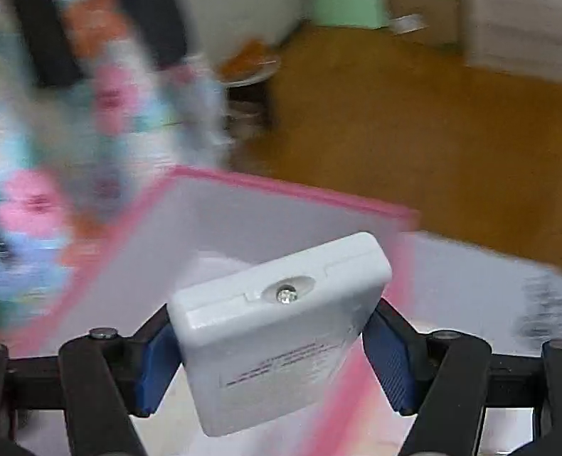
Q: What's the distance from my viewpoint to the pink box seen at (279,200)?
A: about 0.402m
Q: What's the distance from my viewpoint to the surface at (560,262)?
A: about 1.263m
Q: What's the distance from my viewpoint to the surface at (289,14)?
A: about 2.370m
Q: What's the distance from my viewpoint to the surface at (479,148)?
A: about 1.632m
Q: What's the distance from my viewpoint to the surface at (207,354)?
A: about 0.111m
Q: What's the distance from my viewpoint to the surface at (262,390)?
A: about 0.140m
